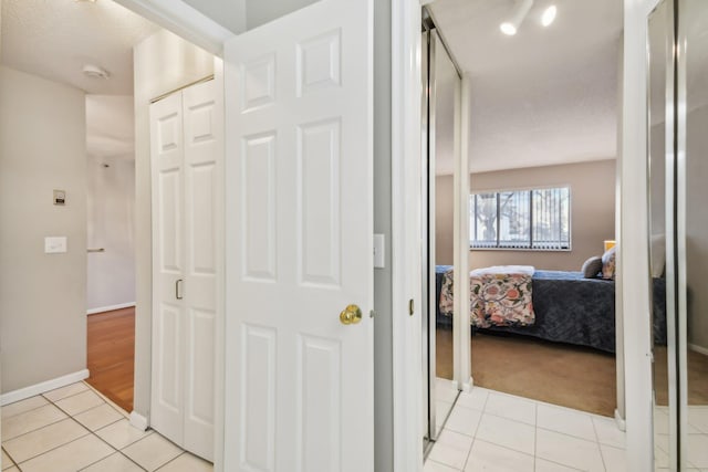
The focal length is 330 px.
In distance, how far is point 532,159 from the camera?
5570 mm

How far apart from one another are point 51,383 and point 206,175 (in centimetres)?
233

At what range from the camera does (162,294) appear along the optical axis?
1.96m

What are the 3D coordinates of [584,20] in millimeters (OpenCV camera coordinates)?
(1401, -1310, 2008)

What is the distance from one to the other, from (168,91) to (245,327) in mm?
1470

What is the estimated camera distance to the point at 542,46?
7.53 feet

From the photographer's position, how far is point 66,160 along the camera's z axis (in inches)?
106

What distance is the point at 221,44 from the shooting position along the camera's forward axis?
4.79ft

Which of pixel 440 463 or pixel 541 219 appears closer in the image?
pixel 440 463

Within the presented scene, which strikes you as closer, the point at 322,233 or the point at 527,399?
the point at 322,233

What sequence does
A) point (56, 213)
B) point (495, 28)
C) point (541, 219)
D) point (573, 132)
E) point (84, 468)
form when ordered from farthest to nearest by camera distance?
1. point (541, 219)
2. point (573, 132)
3. point (56, 213)
4. point (495, 28)
5. point (84, 468)

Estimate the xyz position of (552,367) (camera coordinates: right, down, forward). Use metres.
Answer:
(1.75, 1.16, 2.91)

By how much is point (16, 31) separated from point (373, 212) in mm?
2436

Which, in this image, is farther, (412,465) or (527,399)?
(527,399)

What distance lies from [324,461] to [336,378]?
1.02 feet

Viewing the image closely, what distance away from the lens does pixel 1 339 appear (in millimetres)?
2391

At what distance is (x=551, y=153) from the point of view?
515 centimetres

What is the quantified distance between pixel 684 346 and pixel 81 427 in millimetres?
3063

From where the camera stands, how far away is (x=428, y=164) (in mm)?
1810

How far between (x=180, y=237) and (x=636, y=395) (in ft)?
7.04

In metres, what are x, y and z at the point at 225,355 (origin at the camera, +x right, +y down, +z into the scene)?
(-0.59, 0.54, 1.50)

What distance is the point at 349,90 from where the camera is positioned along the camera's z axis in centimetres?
114

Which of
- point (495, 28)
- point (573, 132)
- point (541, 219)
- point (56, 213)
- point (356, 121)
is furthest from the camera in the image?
point (541, 219)
